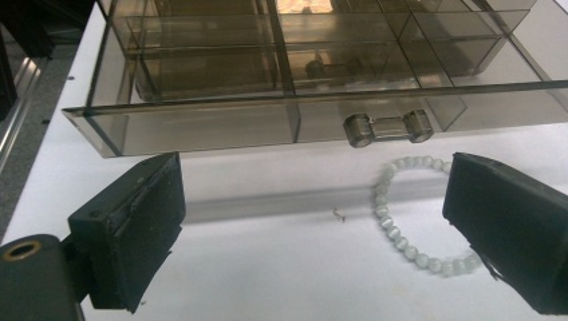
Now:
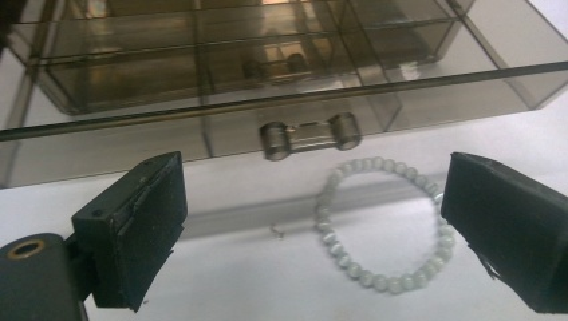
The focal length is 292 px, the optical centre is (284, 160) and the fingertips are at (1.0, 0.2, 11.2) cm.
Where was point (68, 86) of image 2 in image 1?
[154, 74]
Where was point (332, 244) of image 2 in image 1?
[390, 228]
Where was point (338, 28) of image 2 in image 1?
[397, 38]
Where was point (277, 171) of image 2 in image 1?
[337, 163]
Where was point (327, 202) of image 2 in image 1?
[384, 192]
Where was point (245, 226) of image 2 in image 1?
[311, 209]
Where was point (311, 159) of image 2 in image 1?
[366, 154]
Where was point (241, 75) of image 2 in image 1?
[305, 76]
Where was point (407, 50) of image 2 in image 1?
[454, 61]
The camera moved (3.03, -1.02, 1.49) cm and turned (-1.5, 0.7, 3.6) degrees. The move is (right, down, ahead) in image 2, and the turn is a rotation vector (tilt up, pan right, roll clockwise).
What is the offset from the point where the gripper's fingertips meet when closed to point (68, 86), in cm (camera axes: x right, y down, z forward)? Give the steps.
Same point in image 1: (154, 74)
Lens distortion: small
Without the rotation = (154, 74) rotated by (1.5, -0.7, -3.6) degrees = (143, 74)
Parallax in x = 143 − 68 = 75 px
Pixels from centre = 143 − 284 = -141 px
Depth = (focal length × move right − pixels from centre × move ahead) ÷ parallax = (292 × 3.03 − (-141) × 1.49) ÷ 75 = (884.76 − (-210.09)) ÷ 75 = 1094.85 ÷ 75 = 14.6 cm
Right of the camera = (x − centre x) × depth ÷ focal length = (68 − 284) × 14.6 ÷ 292 = -10.8 cm
Down from the camera = (y − centre y) × depth ÷ focal length = (86 − 160) × 14.6 ÷ 292 = -3.7 cm
From the fingertips = (right, down, depth) − fingertips = (-10.8, -3.7, 14.6) − (1.0, 0.2, 11.2) = (-11.8, -3.9, 3.4) cm
Would the fingertips close on that exact spot? no
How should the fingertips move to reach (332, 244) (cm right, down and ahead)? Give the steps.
Same point in image 1: (390, 228)
Lens distortion: small
Without the rotation = (390, 228) rotated by (1.5, -0.7, -3.6) degrees = (389, 213)
Parallax in x = 389 − 332 = 57 px
Pixels from centre = 389 − 284 = 105 px
Depth = (focal length × move right − pixels from centre × move ahead) ÷ parallax = (292 × 3.03 − 105 × 1.49) ÷ 57 = (884.76 − 156.45) ÷ 57 = 728.31 ÷ 57 = 12.8 cm
Right of the camera = (x − centre x) × depth ÷ focal length = (332 − 284) × 12.8 ÷ 292 = 2.1 cm
Down from the camera = (y − centre y) × depth ÷ focal length = (244 − 160) × 12.8 ÷ 292 = 3.7 cm
From the fingertips = (right, down, depth) − fingertips = (2.1, 3.7, 12.8) − (1.0, 0.2, 11.2) = (1.1, 3.5, 1.6) cm
Would the fingertips close on that exact spot? no
